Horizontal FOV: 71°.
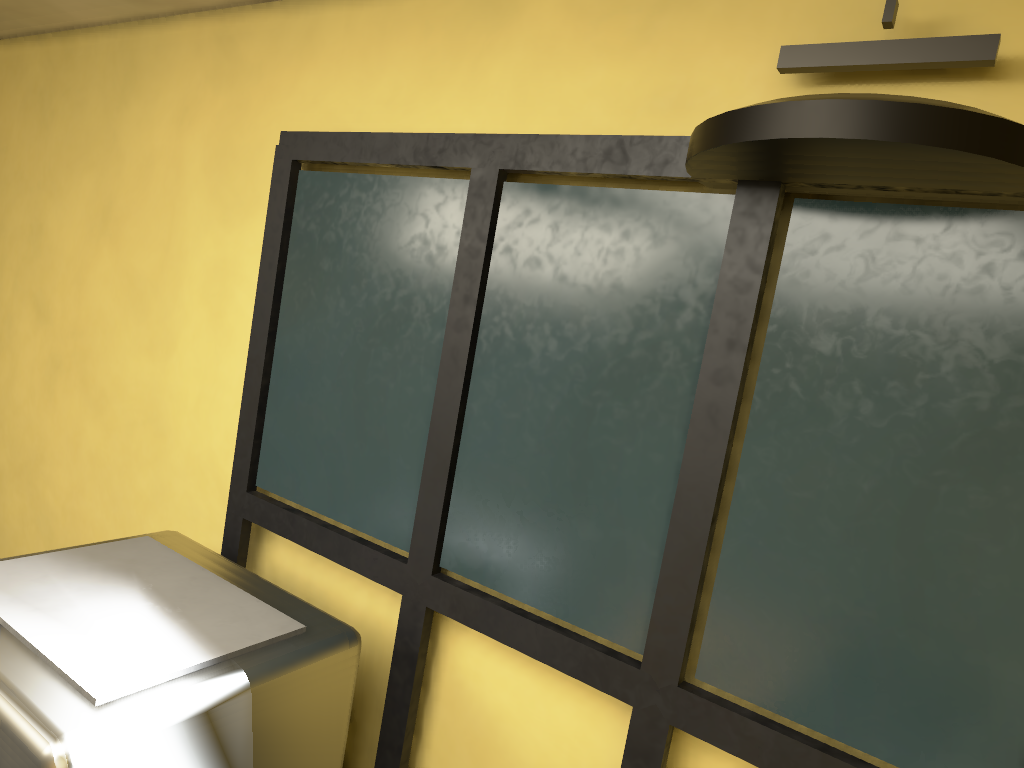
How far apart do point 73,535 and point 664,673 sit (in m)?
1.904

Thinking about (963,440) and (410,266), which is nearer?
(963,440)

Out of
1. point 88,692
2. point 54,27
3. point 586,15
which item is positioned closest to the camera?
point 88,692

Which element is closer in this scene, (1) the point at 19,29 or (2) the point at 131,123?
(2) the point at 131,123

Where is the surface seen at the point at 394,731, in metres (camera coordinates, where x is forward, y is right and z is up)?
(1.366, -0.224, -0.661)

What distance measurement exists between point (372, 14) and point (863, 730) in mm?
1545

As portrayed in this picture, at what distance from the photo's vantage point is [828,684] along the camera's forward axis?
954 millimetres

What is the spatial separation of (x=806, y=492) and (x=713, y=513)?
0.432ft

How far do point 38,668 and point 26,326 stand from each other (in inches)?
68.44

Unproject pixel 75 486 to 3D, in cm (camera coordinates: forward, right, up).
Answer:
(216.8, -131.8, -31.0)

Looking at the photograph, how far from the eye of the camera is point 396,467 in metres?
1.379

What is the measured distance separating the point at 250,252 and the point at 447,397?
741 millimetres

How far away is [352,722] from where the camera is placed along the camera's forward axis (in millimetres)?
1520

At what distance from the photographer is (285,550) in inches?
64.62

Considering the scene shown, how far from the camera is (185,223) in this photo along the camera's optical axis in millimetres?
1867

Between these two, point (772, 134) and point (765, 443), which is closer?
point (772, 134)

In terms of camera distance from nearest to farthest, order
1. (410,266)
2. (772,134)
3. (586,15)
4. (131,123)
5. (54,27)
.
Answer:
(772,134), (586,15), (410,266), (131,123), (54,27)

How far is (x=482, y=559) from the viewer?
1.265 meters

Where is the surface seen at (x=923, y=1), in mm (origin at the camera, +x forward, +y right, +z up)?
(952, 546, 507)

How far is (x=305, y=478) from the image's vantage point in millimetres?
1520

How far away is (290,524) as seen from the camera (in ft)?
5.033

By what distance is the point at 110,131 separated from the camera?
2075mm

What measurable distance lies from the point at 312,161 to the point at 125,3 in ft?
2.837
